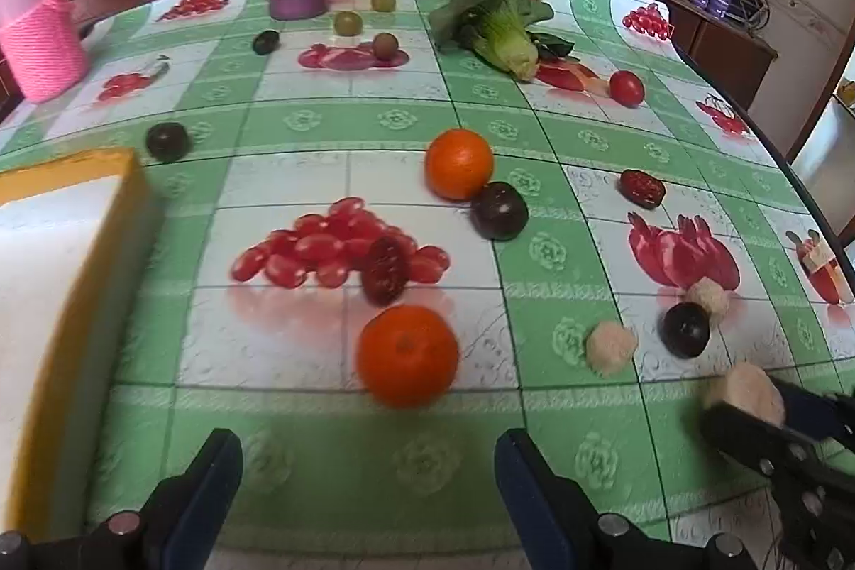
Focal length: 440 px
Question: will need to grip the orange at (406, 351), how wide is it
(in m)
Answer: 0.034 metres

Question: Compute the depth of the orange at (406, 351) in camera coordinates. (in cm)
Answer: 13.8 centimetres

